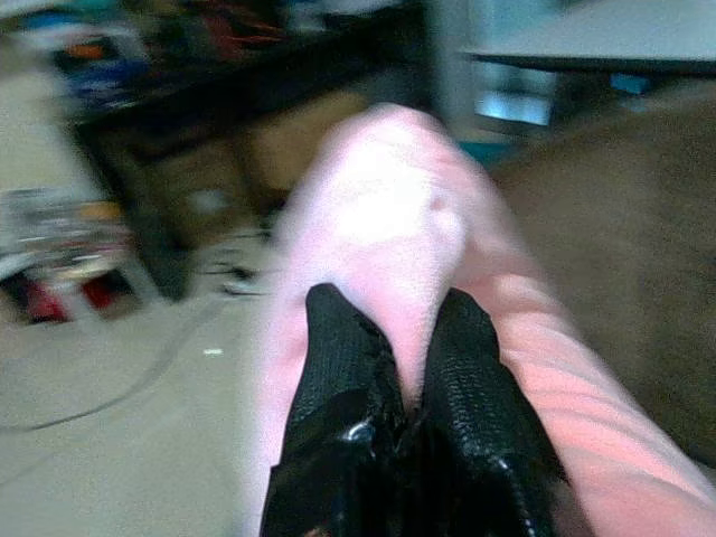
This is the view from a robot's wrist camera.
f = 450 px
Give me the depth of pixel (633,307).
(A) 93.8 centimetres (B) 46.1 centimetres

B

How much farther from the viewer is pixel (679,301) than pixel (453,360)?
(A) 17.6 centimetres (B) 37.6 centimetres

B

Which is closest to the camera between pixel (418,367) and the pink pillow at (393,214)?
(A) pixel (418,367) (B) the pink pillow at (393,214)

A

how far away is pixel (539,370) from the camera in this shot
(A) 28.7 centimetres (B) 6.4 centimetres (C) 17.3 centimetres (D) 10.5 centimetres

D

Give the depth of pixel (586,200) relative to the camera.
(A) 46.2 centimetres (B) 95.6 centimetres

A

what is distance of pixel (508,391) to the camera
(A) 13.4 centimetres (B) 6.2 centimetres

B

